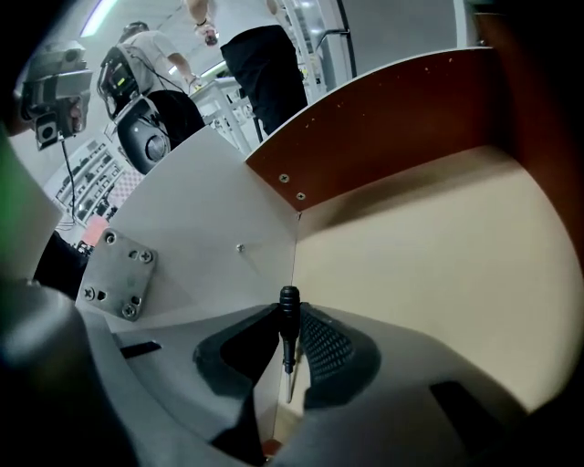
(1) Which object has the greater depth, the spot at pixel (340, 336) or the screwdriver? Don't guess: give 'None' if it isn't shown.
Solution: The screwdriver.
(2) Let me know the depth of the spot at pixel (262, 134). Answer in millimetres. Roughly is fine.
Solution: 963 mm.
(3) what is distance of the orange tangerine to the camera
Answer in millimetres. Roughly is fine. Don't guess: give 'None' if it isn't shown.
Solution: None
